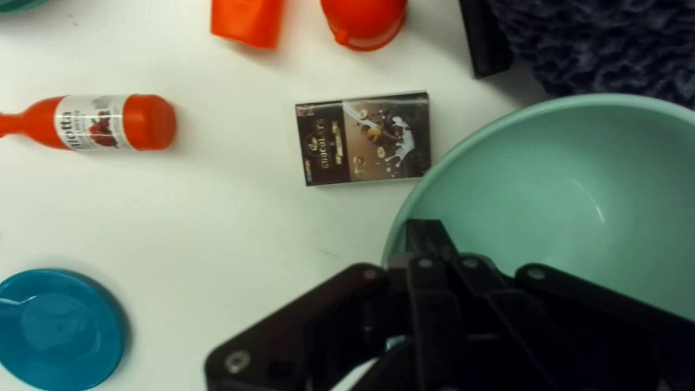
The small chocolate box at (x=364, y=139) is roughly 4.7cm across.
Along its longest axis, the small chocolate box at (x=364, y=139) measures 7.4cm.
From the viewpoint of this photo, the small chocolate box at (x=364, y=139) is 22.6cm away.
